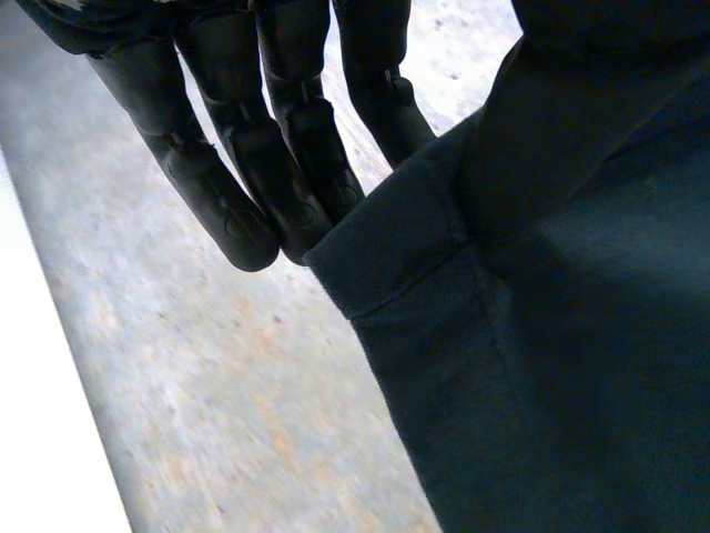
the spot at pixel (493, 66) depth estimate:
77.7 cm
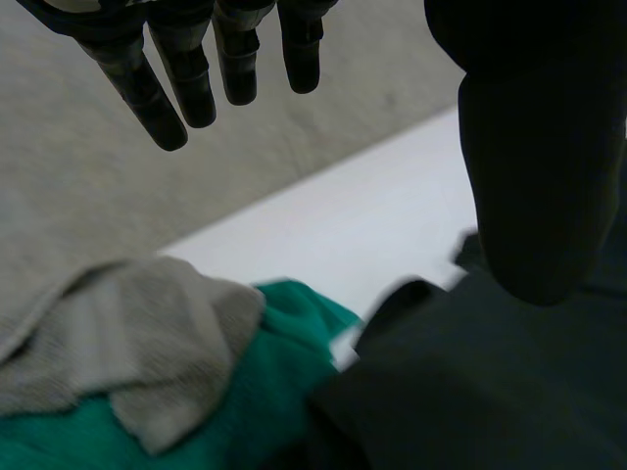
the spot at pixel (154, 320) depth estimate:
25.3 cm
